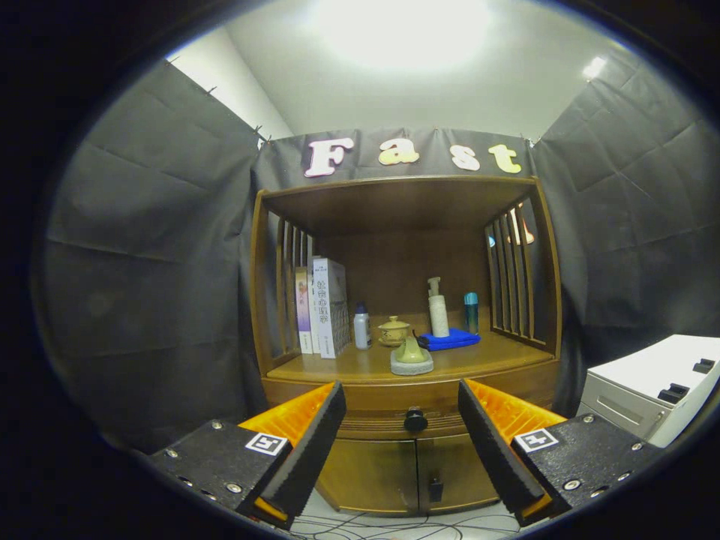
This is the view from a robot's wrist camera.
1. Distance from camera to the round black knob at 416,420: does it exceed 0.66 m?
Nope
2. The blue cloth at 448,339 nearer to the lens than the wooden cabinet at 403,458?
Nope
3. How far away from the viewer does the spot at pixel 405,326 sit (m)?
~0.579 m
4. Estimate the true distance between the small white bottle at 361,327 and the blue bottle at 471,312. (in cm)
~28.6 cm
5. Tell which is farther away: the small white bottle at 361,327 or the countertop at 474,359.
The small white bottle
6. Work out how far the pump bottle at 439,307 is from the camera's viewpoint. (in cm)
~60.5 cm
